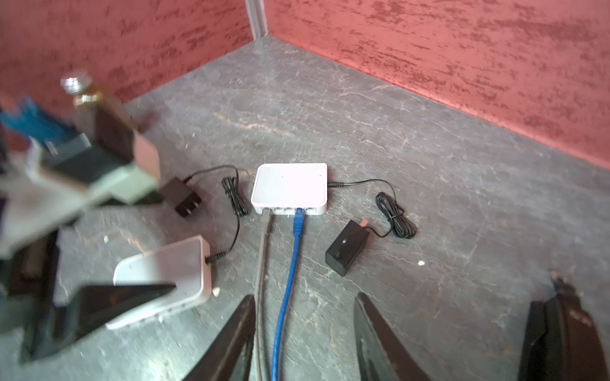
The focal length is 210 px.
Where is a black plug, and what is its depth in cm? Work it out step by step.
Pixel: (346, 248)
Edges: (337, 237), (359, 252)
Size in pixels = sqrt((359 - 337)^2 + (252 - 237)^2) = 27 px
Physical size ≈ 2.7 cm
Distance from the camera = focal length * physical size / size in pixels = 210 * 2.7 / 27 = 21.0 cm
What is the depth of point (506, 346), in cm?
19.9
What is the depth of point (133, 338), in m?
0.231
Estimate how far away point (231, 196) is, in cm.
30.7
